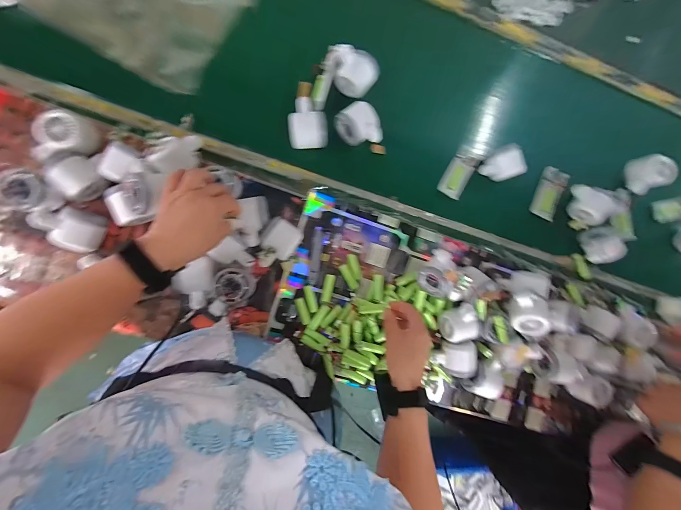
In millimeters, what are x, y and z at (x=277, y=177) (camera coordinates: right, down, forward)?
(-113, -139, 535)

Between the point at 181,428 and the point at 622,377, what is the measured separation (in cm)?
78.5

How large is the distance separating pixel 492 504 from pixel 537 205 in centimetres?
124.4

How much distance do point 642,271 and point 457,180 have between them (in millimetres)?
550

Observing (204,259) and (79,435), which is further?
(204,259)

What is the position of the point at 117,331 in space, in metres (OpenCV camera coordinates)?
(-0.365, 0.125, 0.489)

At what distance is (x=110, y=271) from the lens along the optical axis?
302mm

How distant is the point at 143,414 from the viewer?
0.190 meters

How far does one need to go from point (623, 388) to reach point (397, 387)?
0.549 metres

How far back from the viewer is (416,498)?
0.357 meters

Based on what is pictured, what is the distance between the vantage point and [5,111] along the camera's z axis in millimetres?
462

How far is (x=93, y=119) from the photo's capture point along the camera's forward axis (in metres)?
0.476

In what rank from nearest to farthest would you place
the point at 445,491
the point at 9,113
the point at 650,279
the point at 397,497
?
1. the point at 397,497
2. the point at 9,113
3. the point at 650,279
4. the point at 445,491

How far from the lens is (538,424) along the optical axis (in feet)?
1.934

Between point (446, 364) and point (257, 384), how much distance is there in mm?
353

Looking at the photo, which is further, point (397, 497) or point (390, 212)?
point (390, 212)

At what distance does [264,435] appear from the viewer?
0.202m

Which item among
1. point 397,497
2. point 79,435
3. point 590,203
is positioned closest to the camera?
point 79,435

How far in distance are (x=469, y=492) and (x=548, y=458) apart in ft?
2.570

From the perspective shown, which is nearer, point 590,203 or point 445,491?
point 590,203

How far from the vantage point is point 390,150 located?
58.7cm

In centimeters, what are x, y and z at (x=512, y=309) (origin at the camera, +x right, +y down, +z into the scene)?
(29.9, 9.6, 52.1)

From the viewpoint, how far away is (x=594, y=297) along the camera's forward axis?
614mm
